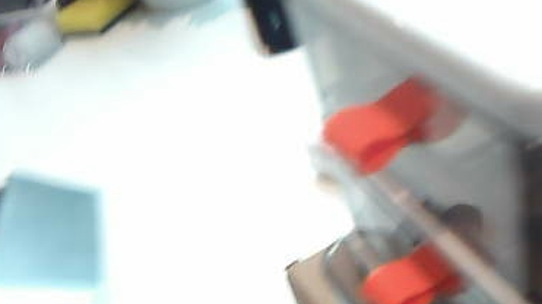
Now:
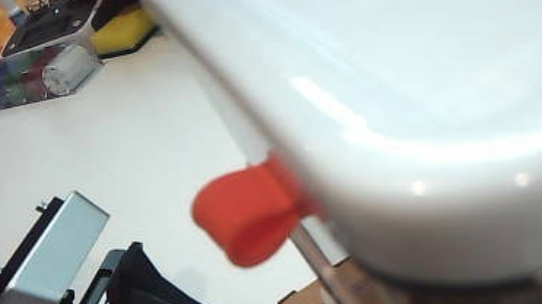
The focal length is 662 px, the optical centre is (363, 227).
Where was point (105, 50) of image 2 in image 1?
[70, 29]
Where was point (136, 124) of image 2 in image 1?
[105, 104]
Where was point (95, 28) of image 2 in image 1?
[60, 6]
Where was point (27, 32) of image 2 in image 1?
out of view
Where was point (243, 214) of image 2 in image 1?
[393, 130]
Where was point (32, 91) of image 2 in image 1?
out of view
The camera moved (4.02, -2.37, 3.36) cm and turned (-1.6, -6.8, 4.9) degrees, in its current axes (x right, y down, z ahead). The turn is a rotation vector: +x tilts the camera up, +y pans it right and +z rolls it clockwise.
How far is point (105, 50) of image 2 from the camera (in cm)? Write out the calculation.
Same point in image 1: (70, 29)
Lens distortion: small
Without the rotation = (70, 29) rotated by (1.6, 6.8, -4.9) degrees = (142, 40)
Parallax in x = 142 - 105 = 37 px
Pixels from centre = 142 - 363 = -221 px
Depth = (focal length * move right - pixels from centre * move ahead) / parallax = (662 * 4.02 - (-221) * 3.36) / 37 = (2661.24 - (-742.56)) / 37 = 3403.8 / 37 = 92.0 cm
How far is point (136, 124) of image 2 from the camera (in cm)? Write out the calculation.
Same point in image 1: (105, 104)
Lens distortion: small
Without the rotation = (105, 104) rotated by (1.6, 6.8, -4.9) degrees = (181, 108)
Parallax in x = 181 - 136 = 45 px
Pixels from centre = 181 - 363 = -182 px
Depth = (focal length * move right - pixels from centre * move ahead) / parallax = (662 * 4.02 - (-182) * 3.36) / 45 = (2661.24 - (-611.52)) / 45 = 3272.76 / 45 = 72.7 cm
